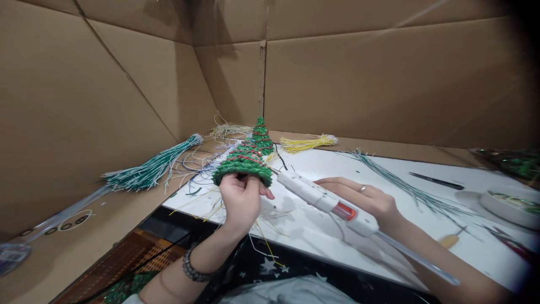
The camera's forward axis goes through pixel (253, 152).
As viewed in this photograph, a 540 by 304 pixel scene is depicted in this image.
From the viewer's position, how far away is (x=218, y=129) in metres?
0.682

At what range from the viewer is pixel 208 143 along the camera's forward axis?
564mm

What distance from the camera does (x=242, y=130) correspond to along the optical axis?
67.3 centimetres

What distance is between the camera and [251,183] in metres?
0.203

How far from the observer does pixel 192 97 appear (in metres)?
0.542

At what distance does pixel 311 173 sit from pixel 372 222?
0.280 metres

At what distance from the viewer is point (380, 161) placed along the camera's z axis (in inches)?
17.70

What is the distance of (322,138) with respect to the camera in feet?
1.769

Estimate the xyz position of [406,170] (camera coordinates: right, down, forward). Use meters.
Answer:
(0.463, 0.074, 0.405)

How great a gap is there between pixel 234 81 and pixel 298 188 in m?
0.653

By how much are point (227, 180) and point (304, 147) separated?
0.400 metres

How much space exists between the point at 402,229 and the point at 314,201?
12.4 centimetres

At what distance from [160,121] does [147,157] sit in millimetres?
164

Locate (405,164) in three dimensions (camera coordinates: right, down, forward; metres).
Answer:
(0.496, 0.052, 0.436)

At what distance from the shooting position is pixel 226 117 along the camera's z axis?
0.752 metres

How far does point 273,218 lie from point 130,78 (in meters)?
0.591

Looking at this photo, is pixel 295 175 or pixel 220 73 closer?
pixel 295 175

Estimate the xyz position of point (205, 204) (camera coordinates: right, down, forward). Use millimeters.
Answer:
(-107, 154, 296)

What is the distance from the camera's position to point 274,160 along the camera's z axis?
45.4cm
